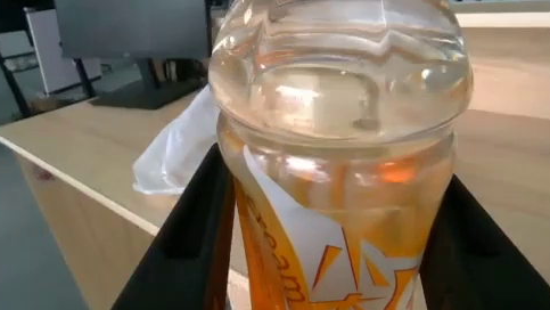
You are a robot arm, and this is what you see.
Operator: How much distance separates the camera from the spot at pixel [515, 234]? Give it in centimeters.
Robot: 35.8 cm
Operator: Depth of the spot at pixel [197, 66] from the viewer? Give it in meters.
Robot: 1.047 m
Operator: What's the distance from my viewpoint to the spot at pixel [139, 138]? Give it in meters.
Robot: 0.760 m
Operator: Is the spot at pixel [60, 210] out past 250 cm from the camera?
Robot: no
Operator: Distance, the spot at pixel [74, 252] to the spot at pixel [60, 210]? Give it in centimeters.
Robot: 15.8 cm
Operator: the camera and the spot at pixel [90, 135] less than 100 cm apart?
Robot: yes
